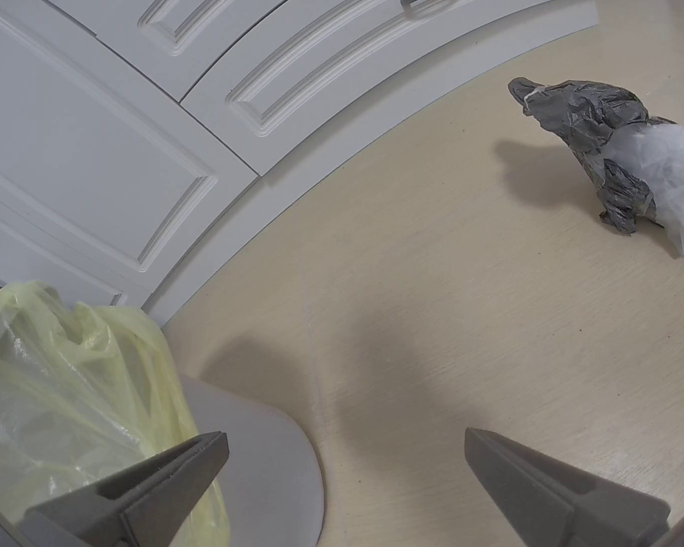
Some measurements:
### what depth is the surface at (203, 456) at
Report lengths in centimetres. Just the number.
6.5

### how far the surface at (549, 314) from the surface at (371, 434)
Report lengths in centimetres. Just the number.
16.2

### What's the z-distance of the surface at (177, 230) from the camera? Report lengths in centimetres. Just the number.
46.7

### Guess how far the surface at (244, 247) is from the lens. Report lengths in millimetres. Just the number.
540

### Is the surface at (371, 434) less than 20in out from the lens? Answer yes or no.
yes

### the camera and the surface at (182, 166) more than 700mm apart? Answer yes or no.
no

